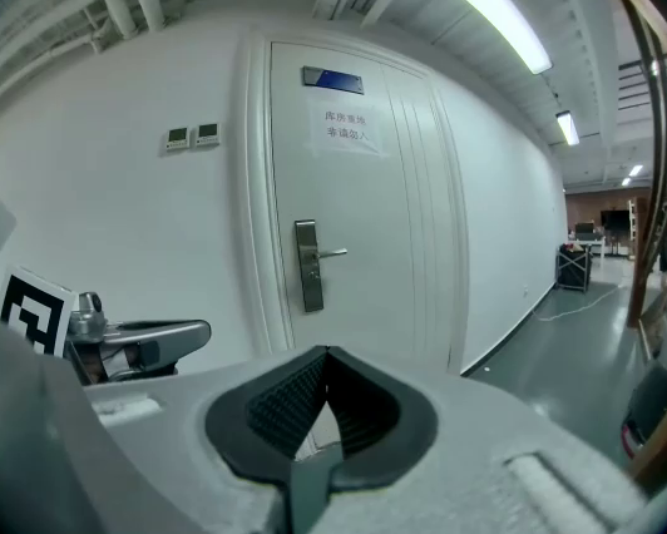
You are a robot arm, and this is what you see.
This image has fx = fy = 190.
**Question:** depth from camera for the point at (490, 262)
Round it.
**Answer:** I'd estimate 107 cm.

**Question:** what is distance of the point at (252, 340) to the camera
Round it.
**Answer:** Roughly 61 cm from the viewpoint.

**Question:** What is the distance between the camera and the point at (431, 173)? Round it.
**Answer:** Maybe 81 cm.

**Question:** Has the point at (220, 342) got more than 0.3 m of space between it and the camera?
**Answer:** Yes

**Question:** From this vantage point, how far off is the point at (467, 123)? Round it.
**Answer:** Looks like 91 cm.

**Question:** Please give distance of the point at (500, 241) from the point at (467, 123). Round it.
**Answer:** Best guess: 85 cm.

